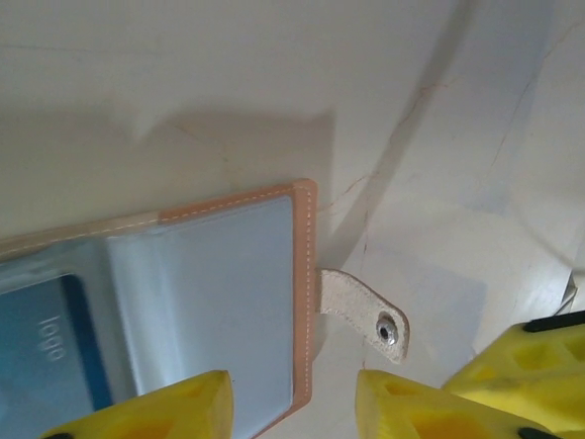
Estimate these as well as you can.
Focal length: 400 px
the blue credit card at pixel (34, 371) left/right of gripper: left
